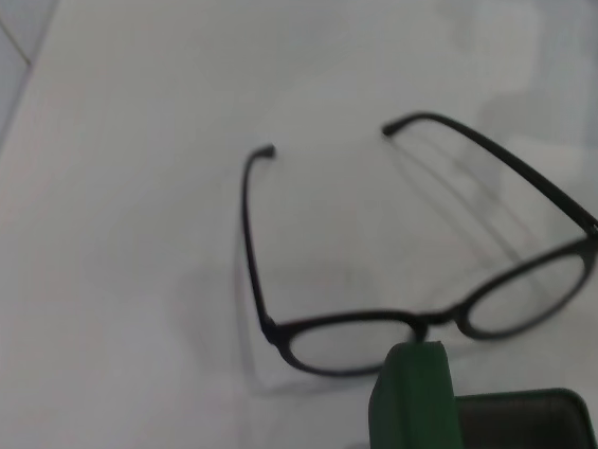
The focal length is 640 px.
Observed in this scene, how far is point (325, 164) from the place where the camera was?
369mm

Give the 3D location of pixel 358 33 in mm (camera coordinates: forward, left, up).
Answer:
(422, -39, 125)

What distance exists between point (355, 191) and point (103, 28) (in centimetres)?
25.0

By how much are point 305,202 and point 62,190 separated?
15.5 cm

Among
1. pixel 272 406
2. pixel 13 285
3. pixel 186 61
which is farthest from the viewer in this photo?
pixel 186 61

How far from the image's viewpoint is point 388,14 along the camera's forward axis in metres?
0.426

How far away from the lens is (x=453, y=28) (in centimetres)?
40.8

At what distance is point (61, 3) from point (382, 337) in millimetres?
376

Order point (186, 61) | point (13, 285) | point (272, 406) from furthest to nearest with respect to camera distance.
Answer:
point (186, 61)
point (13, 285)
point (272, 406)

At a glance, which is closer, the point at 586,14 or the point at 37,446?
the point at 37,446

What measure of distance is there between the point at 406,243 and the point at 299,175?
7.6 cm

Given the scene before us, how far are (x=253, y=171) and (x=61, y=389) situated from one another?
6.14 inches

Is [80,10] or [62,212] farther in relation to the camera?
[80,10]

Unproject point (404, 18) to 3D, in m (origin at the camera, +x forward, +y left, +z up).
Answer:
(0.422, -0.068, 0.134)

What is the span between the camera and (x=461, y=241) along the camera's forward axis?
0.326 meters

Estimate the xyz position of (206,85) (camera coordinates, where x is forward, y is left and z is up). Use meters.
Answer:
(0.424, 0.061, 0.092)

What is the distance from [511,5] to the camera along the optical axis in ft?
1.343

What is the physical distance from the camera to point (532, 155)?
1.133 feet

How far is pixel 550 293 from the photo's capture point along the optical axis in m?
0.302

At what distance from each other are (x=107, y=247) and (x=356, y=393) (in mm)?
166

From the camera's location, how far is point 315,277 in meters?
0.330

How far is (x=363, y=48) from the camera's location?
41.4 centimetres

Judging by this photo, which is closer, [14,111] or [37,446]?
[37,446]
